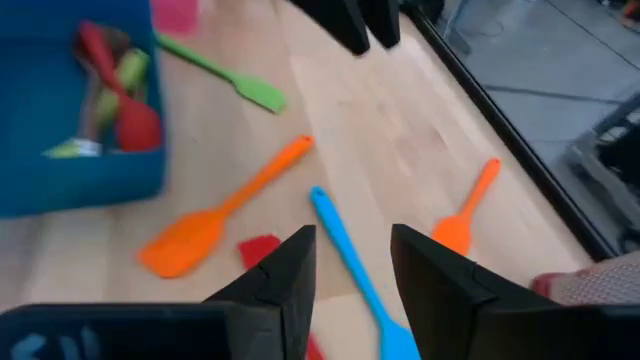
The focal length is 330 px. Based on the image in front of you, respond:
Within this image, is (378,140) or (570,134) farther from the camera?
(570,134)

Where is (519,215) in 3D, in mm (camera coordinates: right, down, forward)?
(238, 39, 389)

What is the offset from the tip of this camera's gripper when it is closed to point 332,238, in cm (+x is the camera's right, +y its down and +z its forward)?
(-0.1, 3.1, 18.3)

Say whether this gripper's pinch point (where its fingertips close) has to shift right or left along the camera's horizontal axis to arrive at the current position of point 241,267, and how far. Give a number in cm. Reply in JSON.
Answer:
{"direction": "left", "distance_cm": 7.3}

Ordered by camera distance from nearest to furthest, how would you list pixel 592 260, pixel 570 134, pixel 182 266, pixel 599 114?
pixel 182 266
pixel 592 260
pixel 570 134
pixel 599 114

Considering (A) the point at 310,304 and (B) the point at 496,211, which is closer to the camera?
(A) the point at 310,304

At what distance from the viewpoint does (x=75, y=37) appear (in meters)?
0.343

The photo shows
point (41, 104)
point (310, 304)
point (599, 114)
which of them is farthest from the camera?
point (599, 114)

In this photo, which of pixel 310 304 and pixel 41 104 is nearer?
pixel 310 304

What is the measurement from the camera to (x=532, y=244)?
0.365 m

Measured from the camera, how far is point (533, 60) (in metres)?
3.129

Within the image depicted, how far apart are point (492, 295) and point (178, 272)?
0.229m

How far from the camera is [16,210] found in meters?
0.226

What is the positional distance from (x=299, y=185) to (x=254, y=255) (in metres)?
0.089

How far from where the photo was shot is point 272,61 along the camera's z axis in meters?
0.444

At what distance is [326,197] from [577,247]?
0.314m

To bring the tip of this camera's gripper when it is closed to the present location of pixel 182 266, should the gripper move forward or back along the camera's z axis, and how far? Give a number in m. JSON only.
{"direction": "forward", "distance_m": 0.133}

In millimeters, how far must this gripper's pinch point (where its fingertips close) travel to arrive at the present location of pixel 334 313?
167

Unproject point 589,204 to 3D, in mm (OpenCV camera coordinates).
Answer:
(1617, 129, 1946)

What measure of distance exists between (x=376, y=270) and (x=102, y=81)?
318mm

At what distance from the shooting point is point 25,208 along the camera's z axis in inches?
8.97

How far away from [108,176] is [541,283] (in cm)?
37.7

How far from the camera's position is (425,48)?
2.007ft

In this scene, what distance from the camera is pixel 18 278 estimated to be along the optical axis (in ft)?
0.688

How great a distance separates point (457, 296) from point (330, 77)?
43.1cm

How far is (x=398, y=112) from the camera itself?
453mm

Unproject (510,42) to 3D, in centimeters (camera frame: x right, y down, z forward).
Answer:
(191.6, -142.5, 327.4)
